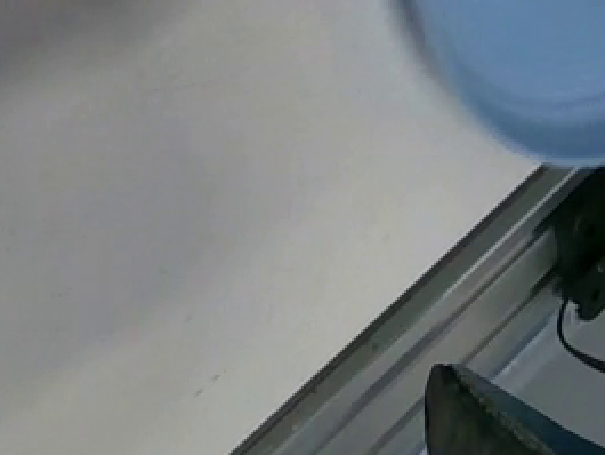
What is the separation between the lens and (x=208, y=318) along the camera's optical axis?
26.6 cm

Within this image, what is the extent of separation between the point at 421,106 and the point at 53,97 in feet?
0.429

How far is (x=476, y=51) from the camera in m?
0.292

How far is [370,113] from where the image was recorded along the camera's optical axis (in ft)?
0.920

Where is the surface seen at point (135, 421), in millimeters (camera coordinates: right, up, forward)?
(-50, -58, 262)

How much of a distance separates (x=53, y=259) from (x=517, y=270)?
0.698 ft

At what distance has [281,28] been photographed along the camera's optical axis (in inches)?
9.63

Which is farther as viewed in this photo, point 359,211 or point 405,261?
point 405,261

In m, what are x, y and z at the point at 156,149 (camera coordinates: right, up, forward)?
(-0.038, 0.020, 0.231)

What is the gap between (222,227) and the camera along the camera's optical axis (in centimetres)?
25.6

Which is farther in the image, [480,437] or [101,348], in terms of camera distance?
[101,348]

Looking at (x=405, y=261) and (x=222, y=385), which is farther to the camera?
(x=405, y=261)

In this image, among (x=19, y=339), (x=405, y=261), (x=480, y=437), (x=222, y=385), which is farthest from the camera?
(x=405, y=261)

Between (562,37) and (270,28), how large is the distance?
120 millimetres

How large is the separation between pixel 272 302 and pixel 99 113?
93mm

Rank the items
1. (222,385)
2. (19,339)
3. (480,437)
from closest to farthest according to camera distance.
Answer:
(480,437)
(19,339)
(222,385)

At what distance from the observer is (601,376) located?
0.467m

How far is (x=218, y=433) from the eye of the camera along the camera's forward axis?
0.289m

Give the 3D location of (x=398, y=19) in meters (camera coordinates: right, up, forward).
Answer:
(0.028, 0.062, 0.273)

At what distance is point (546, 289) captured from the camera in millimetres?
395

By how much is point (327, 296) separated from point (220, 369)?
46mm

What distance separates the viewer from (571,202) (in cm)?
37.4
